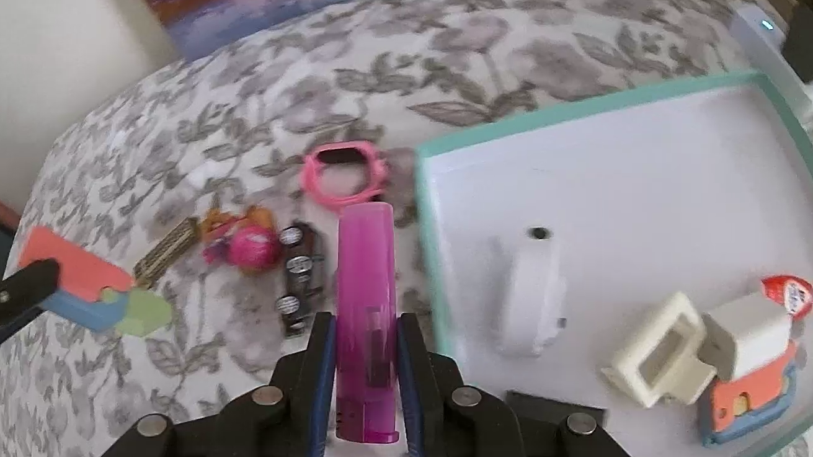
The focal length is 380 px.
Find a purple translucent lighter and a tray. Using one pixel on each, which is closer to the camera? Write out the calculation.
Purple translucent lighter: pixel (366, 252), depth ≈ 12.4 cm
Tray: pixel (634, 185), depth ≈ 18.8 cm
Depths: 12.4 < 18.8
Answer: purple translucent lighter
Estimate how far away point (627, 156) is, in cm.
19.6
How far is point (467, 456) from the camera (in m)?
0.07
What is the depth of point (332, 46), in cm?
35.2
